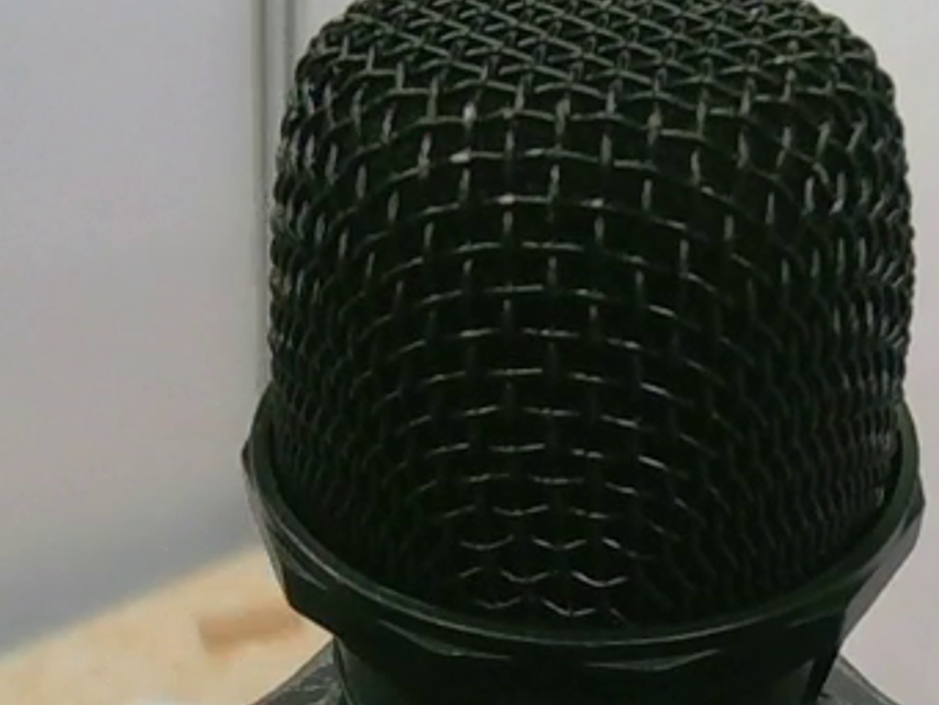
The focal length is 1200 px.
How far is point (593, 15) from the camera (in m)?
0.082
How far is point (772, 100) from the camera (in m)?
0.076
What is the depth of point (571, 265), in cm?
7.4
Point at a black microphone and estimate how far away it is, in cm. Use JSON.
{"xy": [582, 455], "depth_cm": 7.7}
